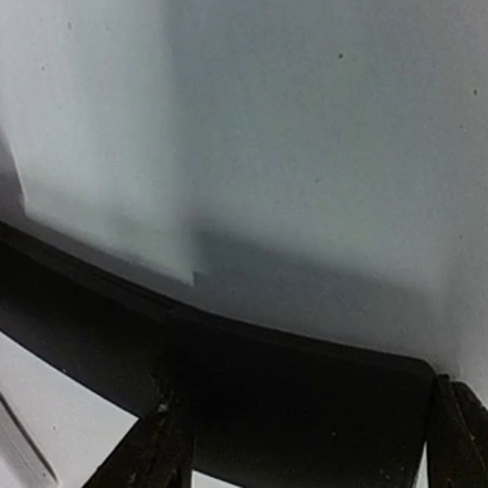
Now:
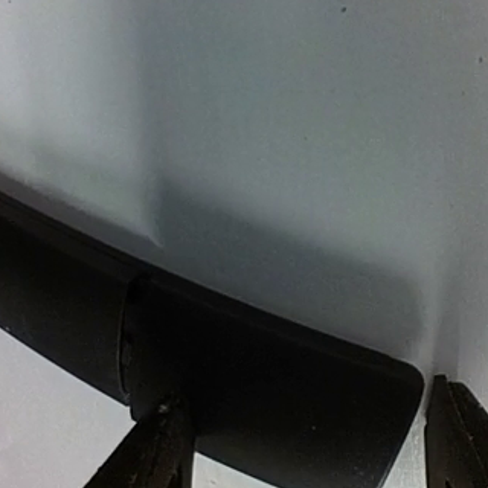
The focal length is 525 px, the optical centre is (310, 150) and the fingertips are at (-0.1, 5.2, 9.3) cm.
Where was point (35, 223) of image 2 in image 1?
[84, 272]
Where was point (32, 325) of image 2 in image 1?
[86, 366]
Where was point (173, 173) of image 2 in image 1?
[205, 216]
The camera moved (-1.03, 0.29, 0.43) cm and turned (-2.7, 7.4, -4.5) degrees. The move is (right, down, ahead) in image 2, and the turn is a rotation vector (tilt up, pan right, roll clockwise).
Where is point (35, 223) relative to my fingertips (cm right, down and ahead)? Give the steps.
Match in image 1: (84, 272)
Lens distortion: too large to triangulate
Estimated depth ≈ 11.1 cm
Right of the camera ≈ -6.5 cm
Down from the camera ≈ 1.7 cm
Offset = (right, down, depth) - fingertips = (-6.5, 1.7, 11.1) - (-0.1, 5.2, 9.3) = (-6.4, -3.5, 1.8) cm
Between the fingers? no
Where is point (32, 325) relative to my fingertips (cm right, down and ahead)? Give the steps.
Match in image 1: (86, 366)
Lens distortion: too large to triangulate
Estimated depth ≈ 10.8 cm
Right of the camera ≈ -6.6 cm
Down from the camera ≈ 4.2 cm
Offset = (right, down, depth) - fingertips = (-6.6, 4.2, 10.8) - (-0.1, 5.2, 9.3) = (-6.5, -1.0, 1.5) cm
Between the fingers? no
